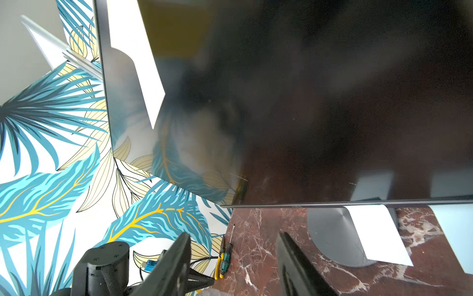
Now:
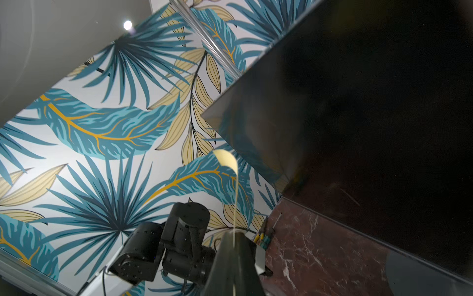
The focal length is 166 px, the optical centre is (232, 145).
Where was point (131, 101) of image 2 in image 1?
[32, 168]
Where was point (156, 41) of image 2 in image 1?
[56, 98]
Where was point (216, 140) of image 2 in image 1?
[151, 178]
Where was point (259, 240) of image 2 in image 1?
[221, 261]
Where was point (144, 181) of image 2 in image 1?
[68, 255]
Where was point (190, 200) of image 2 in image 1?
[134, 252]
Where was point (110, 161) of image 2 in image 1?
[10, 249]
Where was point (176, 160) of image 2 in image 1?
[108, 215]
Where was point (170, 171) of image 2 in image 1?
[102, 230]
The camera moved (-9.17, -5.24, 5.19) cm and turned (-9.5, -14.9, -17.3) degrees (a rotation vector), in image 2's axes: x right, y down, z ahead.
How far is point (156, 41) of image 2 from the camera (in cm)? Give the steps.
Same point in image 1: (56, 98)
Lens distortion: small, but non-square pixels can throw off triangulation
Depth ≈ 67.5 cm
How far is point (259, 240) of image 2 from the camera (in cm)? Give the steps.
Same point in image 1: (221, 261)
Lens distortion: small, but non-square pixels can throw off triangulation
Depth ≈ 70.7 cm
